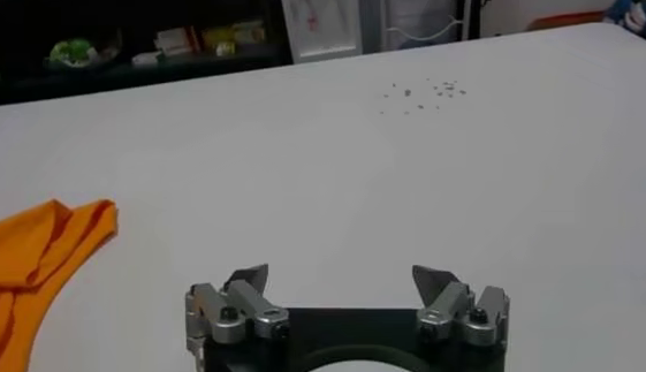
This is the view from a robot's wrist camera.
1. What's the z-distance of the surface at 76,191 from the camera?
The camera is 44.2 centimetres from the surface at 76,191.
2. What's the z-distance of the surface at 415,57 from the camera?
The camera is 58.9 centimetres from the surface at 415,57.
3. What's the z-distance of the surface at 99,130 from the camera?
The camera is 55.7 centimetres from the surface at 99,130.
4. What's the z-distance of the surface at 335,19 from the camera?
The camera is 151.9 centimetres from the surface at 335,19.
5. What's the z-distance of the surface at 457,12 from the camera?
The camera is 168.9 centimetres from the surface at 457,12.
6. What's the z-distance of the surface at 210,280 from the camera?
The camera is 31.2 centimetres from the surface at 210,280.
